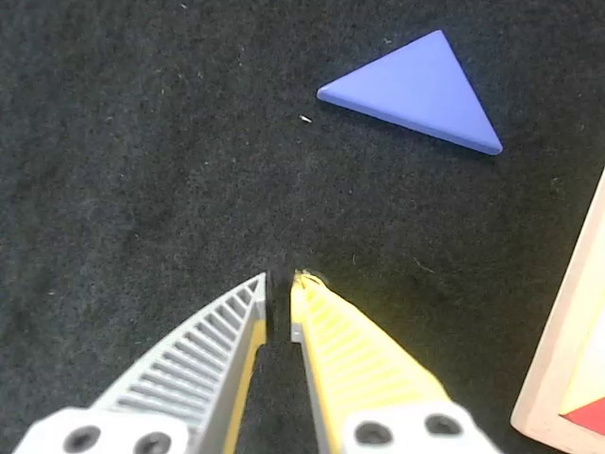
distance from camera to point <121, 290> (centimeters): 14.8
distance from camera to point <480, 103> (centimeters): 15.3
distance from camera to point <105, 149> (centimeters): 15.1
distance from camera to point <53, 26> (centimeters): 15.3
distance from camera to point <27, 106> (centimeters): 15.1
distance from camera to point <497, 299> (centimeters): 14.9
